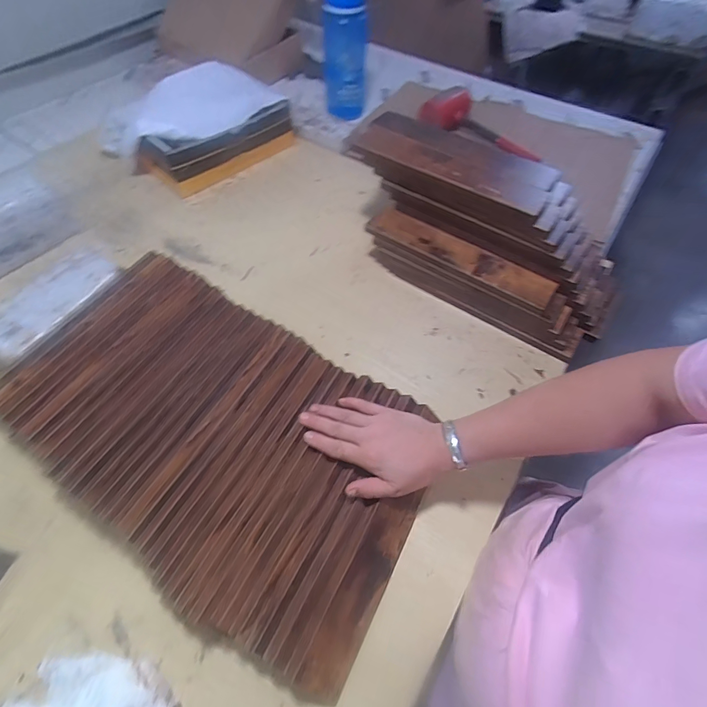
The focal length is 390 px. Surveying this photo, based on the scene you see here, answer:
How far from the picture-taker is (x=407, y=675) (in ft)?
1.30

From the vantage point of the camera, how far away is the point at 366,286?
2.185 ft

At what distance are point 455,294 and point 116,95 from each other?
1.18 meters

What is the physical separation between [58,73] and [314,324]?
117.3 centimetres

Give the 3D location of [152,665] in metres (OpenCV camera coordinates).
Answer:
(-0.196, 0.303, 0.378)

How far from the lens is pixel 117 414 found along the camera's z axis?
479 millimetres

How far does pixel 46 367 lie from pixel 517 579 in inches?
23.60

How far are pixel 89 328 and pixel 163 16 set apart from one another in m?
1.12

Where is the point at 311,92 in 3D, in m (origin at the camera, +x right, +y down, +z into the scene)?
(-0.129, -0.794, 1.187)

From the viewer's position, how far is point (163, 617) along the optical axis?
417 mm

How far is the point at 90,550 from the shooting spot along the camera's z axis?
1.479ft

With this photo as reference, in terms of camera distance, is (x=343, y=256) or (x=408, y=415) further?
(x=343, y=256)

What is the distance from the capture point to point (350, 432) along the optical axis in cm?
45.4

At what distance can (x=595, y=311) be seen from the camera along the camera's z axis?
60.7cm

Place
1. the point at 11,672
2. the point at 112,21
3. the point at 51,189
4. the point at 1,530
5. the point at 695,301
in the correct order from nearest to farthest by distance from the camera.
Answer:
the point at 11,672
the point at 1,530
the point at 51,189
the point at 112,21
the point at 695,301

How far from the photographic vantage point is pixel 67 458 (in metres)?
0.45

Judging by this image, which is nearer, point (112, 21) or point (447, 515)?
point (447, 515)

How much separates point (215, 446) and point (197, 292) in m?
0.25

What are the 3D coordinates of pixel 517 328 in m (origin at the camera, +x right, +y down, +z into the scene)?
(0.257, -0.040, 0.612)

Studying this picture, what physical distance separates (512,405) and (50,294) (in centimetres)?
67.0

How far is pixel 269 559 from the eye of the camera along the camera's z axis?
0.41 meters

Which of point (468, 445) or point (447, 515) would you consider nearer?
point (468, 445)

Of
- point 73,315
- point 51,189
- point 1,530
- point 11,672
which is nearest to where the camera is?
point 11,672
